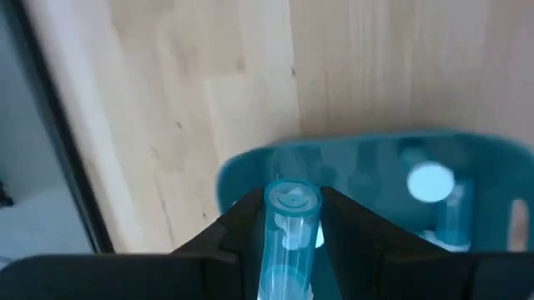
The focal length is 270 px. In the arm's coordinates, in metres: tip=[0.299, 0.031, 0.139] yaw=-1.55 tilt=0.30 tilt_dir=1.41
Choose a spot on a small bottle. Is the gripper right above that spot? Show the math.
Small bottle: pixel (294, 202)
Where the gripper would land: (293, 199)
Error right in the picture ≈ 0.002 m
Error up in the picture ≈ 0.006 m
Picture right, in the arm's axes = (cos(yaw), sin(yaw)) = (cos(-1.55), sin(-1.55)) = (0.021, -1.000)
Picture up, in the arm's axes = (-sin(yaw), cos(yaw)) = (1.000, 0.021)
Move = error right × picture right + error up × picture up = 0.002 × (0.021, -1.000) + 0.006 × (1.000, 0.021) = (0.006, -0.002) m
New position = tip + move = (0.299, 0.031) + (0.006, -0.002) = (0.305, 0.029) m
Length of the move = √(0.006² + (-0.002)²) = 0.006 m
Lined up (within 0.02 m)? 0.006 < 0.02, so yes
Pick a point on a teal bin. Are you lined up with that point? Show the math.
Teal bin: pixel (359, 165)
Where the gripper would land: (293, 199)
Error right in the picture ≈ 0.029 m
Error up in the picture ≈ -0.034 m (measured in the arm's xy plane; from this camera angle, the point appears above the landing spot)
Picture right, in the arm's axes = (cos(yaw), sin(yaw)) = (cos(-1.55), sin(-1.55)) = (0.021, -1.000)
Picture up, in the arm's axes = (-sin(yaw), cos(yaw)) = (1.000, 0.021)
Move = error right × picture right + error up × picture up = 0.029 × (0.021, -1.000) + (-0.034) × (1.000, 0.021) = (-0.033, -0.030) m
New position = tip + move = (0.299, 0.031) + (-0.033, -0.030) = (0.266, 0.001) m
Length of the move = √((-0.033)² + (-0.030)²) = 0.045 m
Lined up (within 0.02 m)? 0.045 ≥ 0.02, so no
